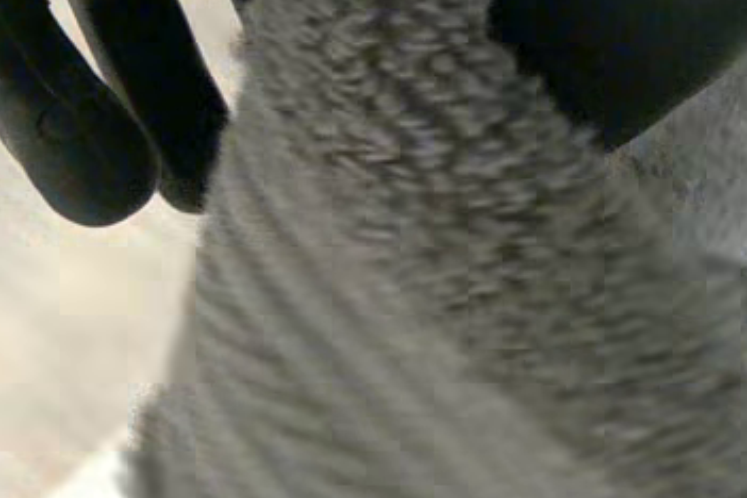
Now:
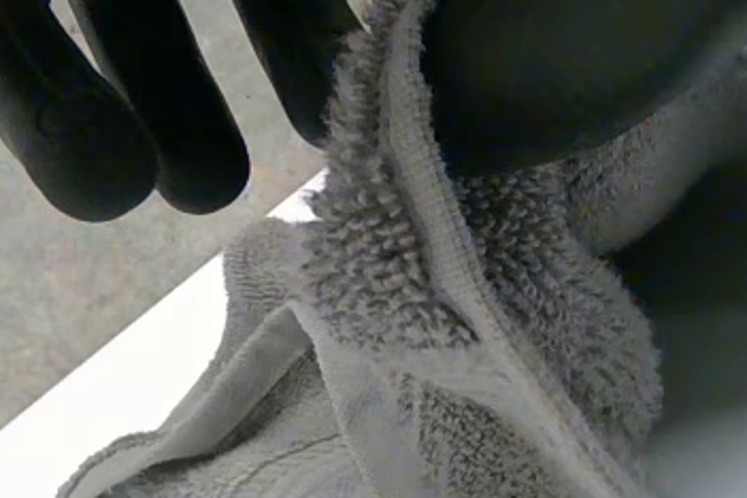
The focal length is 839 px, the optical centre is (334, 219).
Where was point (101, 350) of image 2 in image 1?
out of view
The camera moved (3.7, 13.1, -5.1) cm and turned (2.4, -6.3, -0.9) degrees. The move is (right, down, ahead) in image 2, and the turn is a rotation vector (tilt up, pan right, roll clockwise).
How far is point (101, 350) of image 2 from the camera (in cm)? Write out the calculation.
In image 1: out of view, so can't triangulate
Depth by eye ≈ 66.7 cm
